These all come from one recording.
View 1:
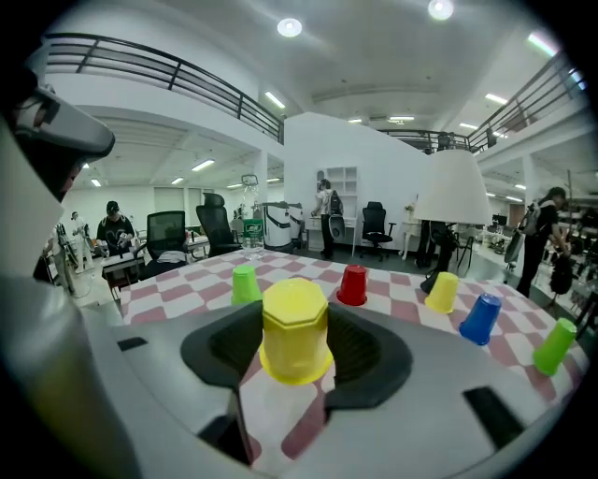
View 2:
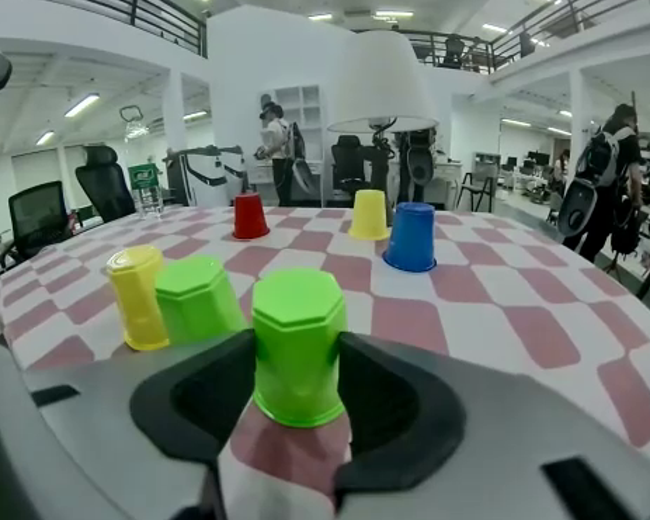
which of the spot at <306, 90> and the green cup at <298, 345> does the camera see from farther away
The spot at <306, 90> is the more distant one.

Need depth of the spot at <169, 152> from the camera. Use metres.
It's about 2.10 m away.

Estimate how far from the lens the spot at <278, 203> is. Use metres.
Around 3.00 m.

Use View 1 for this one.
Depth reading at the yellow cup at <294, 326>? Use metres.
0.07 m from the camera.

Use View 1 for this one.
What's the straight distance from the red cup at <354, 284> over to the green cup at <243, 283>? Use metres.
roughly 0.24 m

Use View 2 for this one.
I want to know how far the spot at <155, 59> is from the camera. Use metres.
Approximately 1.49 m.

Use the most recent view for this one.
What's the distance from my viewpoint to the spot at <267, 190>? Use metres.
Around 2.94 m.

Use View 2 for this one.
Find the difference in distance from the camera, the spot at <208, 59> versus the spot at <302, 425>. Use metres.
2.29 m farther.

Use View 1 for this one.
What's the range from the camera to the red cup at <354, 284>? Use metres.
Somewhere near 0.28 m.

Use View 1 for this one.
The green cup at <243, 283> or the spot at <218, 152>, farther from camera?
It would be the spot at <218, 152>.

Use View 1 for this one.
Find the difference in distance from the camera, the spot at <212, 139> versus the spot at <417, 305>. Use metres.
2.35 m.

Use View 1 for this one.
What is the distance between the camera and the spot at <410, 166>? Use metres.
Roughly 2.40 m.

